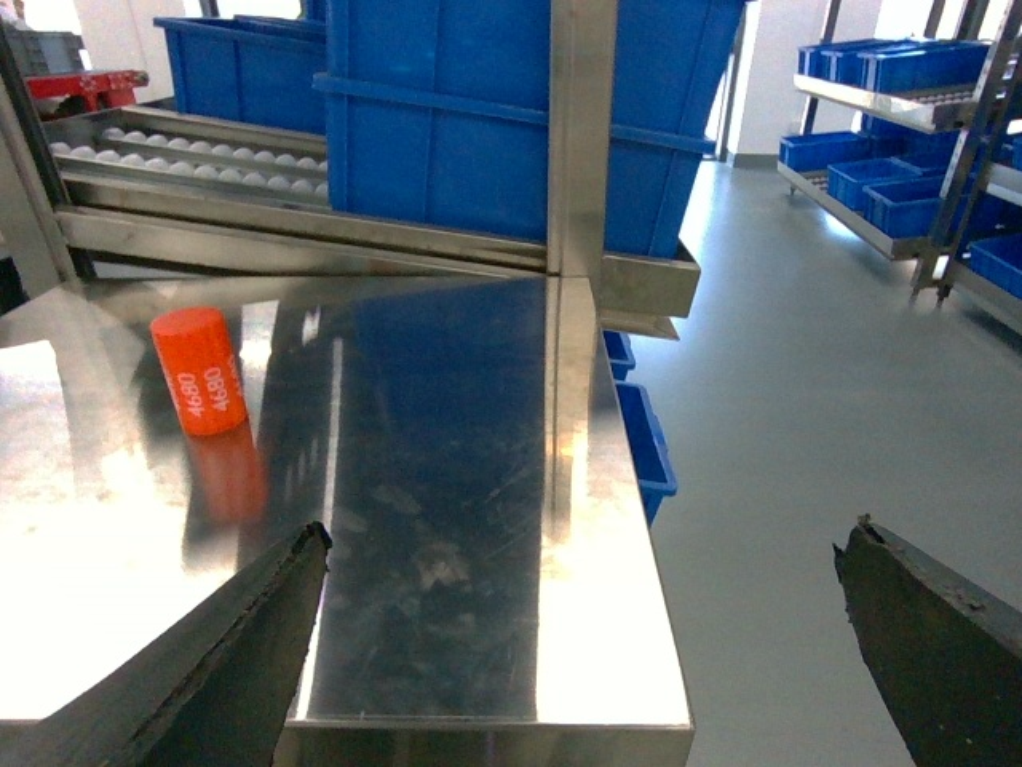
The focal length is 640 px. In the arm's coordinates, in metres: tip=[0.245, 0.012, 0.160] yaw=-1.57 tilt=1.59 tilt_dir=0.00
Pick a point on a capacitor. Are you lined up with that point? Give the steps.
Capacitor: at (198, 369)
Spot straight below the gripper: below the image
Gap right in the image ~ -0.235 m
Gap up in the image ~ 0.309 m
Image right, in the arm's axes = (cos(yaw), sin(yaw)) = (cos(-1.57), sin(-1.57)) = (0.001, -1.000)
Image up, in the arm's axes = (-sin(yaw), cos(yaw)) = (1.000, 0.001)
Move = gap right * image right + gap up * image up = -0.235 * (0.001, -1.000) + 0.309 * (1.000, 0.001) = (0.309, 0.235) m
New position = tip + move = (0.245, 0.012) + (0.309, 0.235) = (0.554, 0.247) m
Length of the move = sqrt(0.309**2 + 0.235**2) = 0.388 m
Lined up (within 0.02 m)? 0.388 >= 0.02, so no
